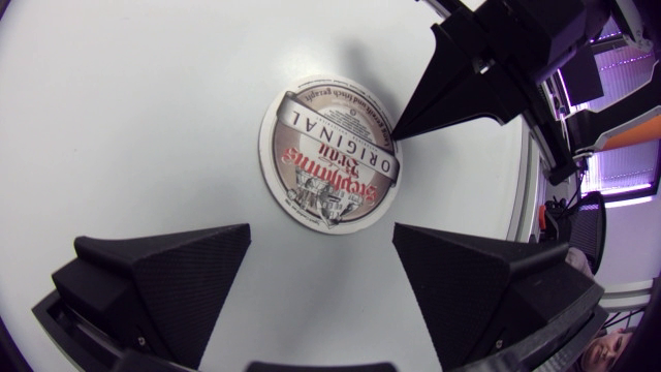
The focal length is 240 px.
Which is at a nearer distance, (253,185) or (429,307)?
(429,307)

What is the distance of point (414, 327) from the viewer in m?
0.158

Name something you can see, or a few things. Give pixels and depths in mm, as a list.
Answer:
- coaster [329,164]: 140 mm

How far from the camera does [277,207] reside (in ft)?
0.409

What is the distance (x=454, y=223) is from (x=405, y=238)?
13.3 cm

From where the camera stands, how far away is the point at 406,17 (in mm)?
202

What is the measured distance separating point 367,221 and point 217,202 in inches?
3.62

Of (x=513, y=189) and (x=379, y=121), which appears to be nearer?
(x=379, y=121)

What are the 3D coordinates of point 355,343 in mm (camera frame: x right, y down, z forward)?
(26, 127, 134)

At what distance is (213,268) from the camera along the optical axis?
0.075m

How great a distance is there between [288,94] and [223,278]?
0.105m

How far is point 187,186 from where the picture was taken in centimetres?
10.5

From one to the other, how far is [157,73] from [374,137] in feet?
0.474

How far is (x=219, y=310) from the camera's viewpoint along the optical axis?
7.7cm

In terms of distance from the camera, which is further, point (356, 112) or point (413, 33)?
point (413, 33)

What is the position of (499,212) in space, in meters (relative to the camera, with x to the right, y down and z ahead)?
(0.239, 0.059, 0.241)

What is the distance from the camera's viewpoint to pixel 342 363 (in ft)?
0.418

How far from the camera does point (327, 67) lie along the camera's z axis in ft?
0.489
